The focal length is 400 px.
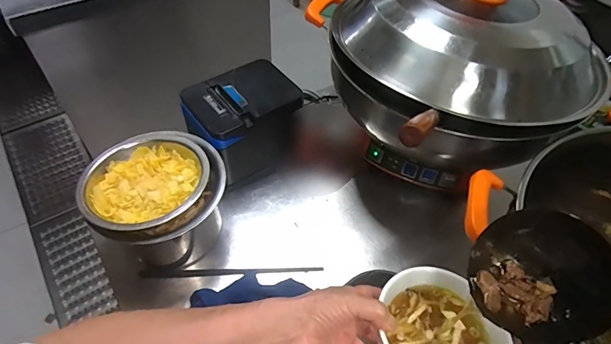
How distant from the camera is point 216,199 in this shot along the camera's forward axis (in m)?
0.545

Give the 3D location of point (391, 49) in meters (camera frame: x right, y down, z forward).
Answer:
(0.131, -0.186, 0.601)

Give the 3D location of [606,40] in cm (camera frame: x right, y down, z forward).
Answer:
(118.0, -51.6, 155.0)

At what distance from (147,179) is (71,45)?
832 millimetres

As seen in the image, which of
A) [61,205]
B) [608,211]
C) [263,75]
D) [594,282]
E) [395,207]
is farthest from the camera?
[61,205]

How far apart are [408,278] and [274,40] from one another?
150.4cm

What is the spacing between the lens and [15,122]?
78.41 inches

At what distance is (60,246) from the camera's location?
5.138 feet

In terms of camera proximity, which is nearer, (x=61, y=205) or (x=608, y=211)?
(x=608, y=211)

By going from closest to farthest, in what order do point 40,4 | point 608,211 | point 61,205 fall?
point 608,211, point 40,4, point 61,205

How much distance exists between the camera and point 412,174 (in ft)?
2.311

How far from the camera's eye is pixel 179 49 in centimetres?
143.3

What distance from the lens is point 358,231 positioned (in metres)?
0.671

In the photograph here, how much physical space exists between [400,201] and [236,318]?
484 millimetres

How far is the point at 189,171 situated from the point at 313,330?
0.323 m

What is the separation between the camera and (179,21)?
134.9cm

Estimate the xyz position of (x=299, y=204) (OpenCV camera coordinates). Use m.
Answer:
(-0.011, 0.058, 0.699)

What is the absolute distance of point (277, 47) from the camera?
1761 mm

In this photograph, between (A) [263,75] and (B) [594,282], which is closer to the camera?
(B) [594,282]

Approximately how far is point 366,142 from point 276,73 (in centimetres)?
21.1

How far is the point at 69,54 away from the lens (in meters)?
1.189

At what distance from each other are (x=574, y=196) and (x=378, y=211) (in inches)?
13.08

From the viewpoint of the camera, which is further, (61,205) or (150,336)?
(61,205)
